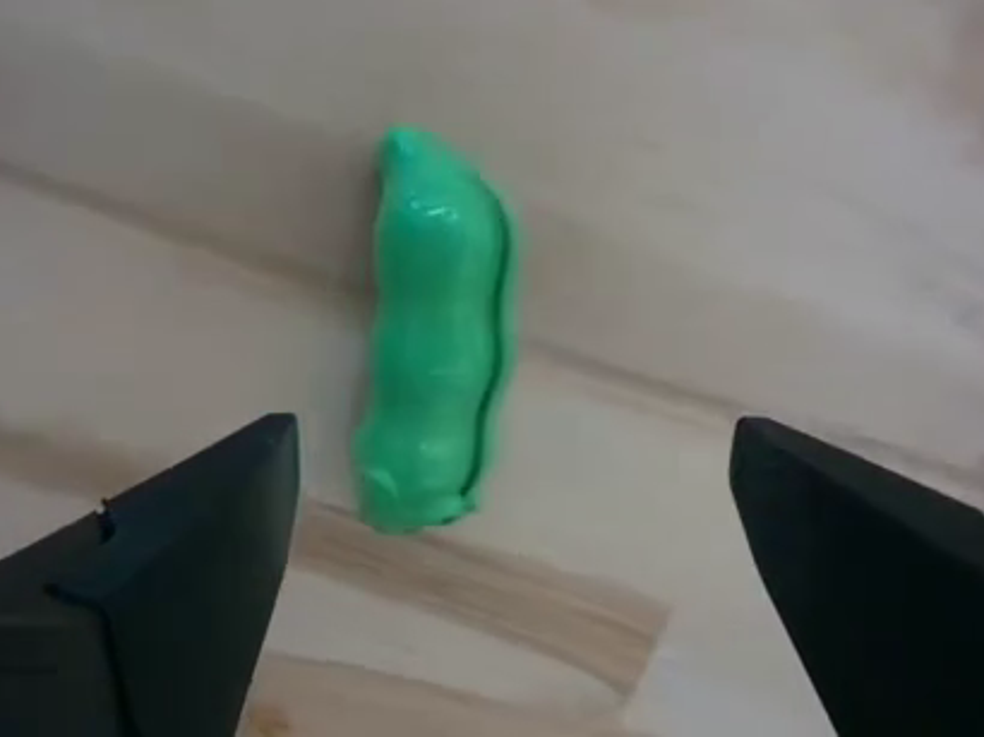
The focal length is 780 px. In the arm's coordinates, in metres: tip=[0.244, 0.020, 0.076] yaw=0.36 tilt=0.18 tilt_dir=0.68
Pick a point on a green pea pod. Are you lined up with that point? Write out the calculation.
Green pea pod: pixel (445, 327)
Where the gripper would land: (445, 318)
Error right in the picture ≈ 0.000 m
Error up in the picture ≈ -0.002 m
Picture right, in the arm's axes = (cos(yaw), sin(yaw)) = (cos(0.36), sin(0.36)) = (0.936, 0.352)
Picture up, in the arm's axes = (-sin(yaw), cos(yaw)) = (-0.352, 0.936)
Move = error right · picture right + error up · picture up = 0.000 · (0.936, 0.352) + (-0.002) · (-0.352, 0.936) = (0.001, -0.002) m
Target = tip + move = (0.244, 0.020) + (0.001, -0.002) = (0.245, 0.018) m
Distance to move = √(0.001² + (-0.002)²) = 0.002 m
Lined up (within 0.02 m)? 0.002 < 0.02, so yes
